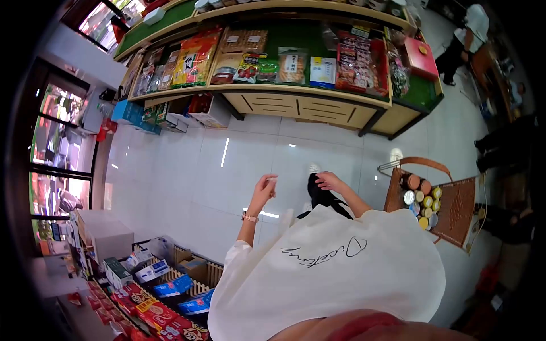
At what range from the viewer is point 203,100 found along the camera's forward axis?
1.44 meters

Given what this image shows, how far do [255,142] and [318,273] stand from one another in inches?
55.72

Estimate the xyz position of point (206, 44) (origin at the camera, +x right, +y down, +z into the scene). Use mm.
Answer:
(-551, -982, 1001)

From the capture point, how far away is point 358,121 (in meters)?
1.20

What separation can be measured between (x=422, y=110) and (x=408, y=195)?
2.052ft

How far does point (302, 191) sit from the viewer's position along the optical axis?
1457mm

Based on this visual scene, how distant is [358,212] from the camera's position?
18.89 inches

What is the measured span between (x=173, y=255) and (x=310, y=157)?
1.73 metres

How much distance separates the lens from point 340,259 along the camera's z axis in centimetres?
25.7

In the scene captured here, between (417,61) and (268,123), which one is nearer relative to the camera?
(417,61)

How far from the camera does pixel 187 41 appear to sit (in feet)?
3.25

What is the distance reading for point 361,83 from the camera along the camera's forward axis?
2.686 ft

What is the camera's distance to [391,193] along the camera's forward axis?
0.97m

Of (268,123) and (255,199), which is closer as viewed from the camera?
(255,199)

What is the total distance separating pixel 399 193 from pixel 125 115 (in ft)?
8.33

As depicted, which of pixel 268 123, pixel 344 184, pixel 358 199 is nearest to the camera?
pixel 358 199

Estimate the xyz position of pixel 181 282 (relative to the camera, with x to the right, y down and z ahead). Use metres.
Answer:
(-0.733, 0.858, 0.985)

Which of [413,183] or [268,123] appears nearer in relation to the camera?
[413,183]

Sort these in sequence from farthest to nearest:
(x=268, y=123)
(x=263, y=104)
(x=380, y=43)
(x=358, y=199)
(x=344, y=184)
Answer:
(x=268, y=123)
(x=263, y=104)
(x=380, y=43)
(x=344, y=184)
(x=358, y=199)

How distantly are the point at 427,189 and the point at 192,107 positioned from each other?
1.94 meters

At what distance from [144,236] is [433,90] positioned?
336.0 cm

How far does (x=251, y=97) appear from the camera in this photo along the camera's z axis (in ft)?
4.00

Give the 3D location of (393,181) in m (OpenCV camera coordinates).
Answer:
(0.775, 0.068, 0.971)
